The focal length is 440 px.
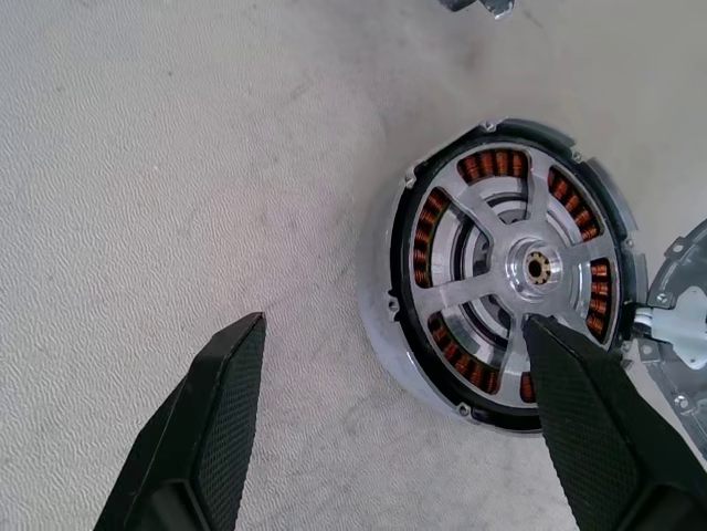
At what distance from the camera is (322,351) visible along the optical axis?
0.430 ft

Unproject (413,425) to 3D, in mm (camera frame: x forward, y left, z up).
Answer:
(137, -21, -51)

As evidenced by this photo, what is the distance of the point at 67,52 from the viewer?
0.122 metres

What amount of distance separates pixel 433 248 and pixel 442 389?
3.8 cm

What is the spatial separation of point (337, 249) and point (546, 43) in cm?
13.6

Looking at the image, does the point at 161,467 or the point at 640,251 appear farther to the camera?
the point at 640,251

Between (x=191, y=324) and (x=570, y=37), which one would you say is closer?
(x=191, y=324)

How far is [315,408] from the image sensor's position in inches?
5.00

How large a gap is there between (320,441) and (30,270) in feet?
0.292

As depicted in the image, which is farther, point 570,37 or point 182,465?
point 570,37

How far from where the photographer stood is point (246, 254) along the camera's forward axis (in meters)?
0.128

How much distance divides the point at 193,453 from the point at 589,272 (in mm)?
126

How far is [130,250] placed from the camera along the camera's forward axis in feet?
0.387

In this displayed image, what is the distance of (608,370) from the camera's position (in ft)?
0.252

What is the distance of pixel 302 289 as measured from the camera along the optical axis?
0.434 ft

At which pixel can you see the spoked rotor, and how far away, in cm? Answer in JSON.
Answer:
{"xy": [519, 271], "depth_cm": 12.5}

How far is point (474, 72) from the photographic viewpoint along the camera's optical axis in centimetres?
17.1

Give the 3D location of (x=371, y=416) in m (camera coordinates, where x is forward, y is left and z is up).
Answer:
(0.133, -0.007, -0.046)
